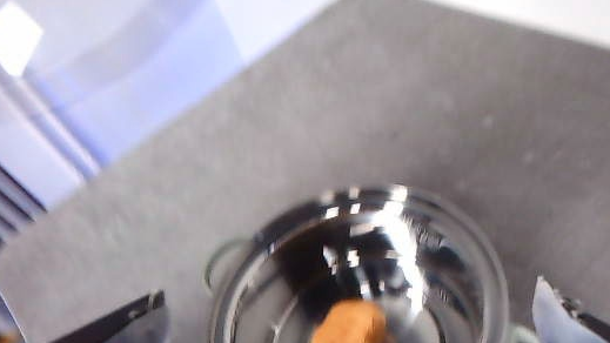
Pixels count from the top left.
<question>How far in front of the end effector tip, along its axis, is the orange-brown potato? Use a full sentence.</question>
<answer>Along the gripper's pointing direction, the orange-brown potato lies ahead of the fingertips by 0.240 m.</answer>
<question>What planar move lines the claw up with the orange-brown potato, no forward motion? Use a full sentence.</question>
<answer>In the wrist camera view, aligning the jaws with the orange-brown potato takes a move of 0.006 m left and 0.186 m down.</answer>
